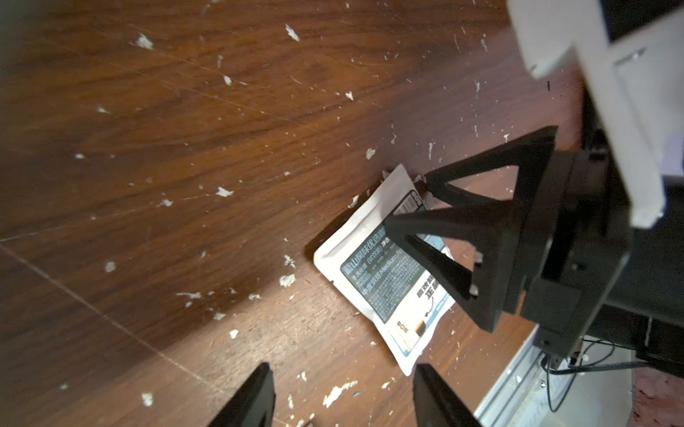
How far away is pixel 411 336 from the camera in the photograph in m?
0.198

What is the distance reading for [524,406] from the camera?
1.044 feet

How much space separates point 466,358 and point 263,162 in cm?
25.6

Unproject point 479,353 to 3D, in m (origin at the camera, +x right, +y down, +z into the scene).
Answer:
(0.145, 0.121, 0.255)

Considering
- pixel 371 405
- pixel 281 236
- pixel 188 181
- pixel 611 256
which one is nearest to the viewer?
pixel 611 256

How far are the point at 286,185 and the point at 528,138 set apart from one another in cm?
14.2

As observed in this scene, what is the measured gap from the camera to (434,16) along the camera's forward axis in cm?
18.8

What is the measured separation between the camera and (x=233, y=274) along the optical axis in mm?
127

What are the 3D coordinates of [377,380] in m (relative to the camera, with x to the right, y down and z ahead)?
(0.027, 0.106, 0.184)

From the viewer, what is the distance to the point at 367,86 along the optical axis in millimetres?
162

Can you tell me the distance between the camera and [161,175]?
0.356 feet

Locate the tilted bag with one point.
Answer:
(385,292)

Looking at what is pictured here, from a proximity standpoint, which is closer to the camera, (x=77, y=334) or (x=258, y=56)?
(x=77, y=334)

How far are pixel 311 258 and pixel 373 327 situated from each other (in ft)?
0.236

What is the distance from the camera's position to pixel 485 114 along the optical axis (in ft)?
0.760

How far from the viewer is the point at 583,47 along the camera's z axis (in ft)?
0.235

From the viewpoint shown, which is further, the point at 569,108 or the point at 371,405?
the point at 569,108
